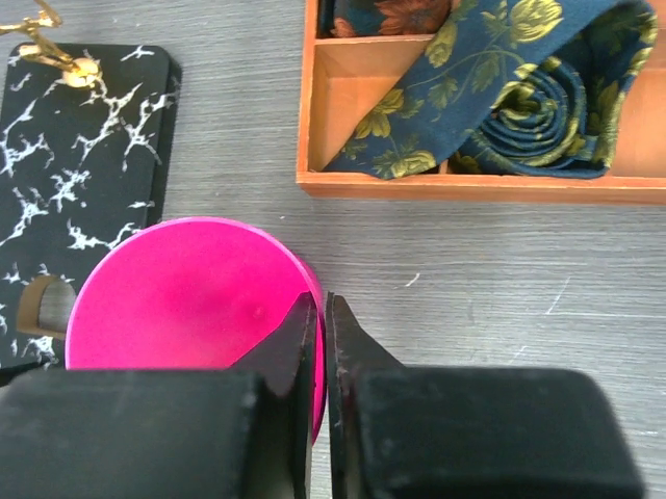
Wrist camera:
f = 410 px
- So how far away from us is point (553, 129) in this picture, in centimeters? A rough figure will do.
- about 23 cm
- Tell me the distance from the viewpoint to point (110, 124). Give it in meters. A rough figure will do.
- about 0.30 m
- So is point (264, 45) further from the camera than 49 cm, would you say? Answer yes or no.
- no
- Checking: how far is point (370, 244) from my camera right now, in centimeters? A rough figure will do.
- about 28 cm
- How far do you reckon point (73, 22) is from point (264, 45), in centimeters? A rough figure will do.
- about 17 cm
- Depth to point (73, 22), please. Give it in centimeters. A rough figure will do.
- about 33 cm
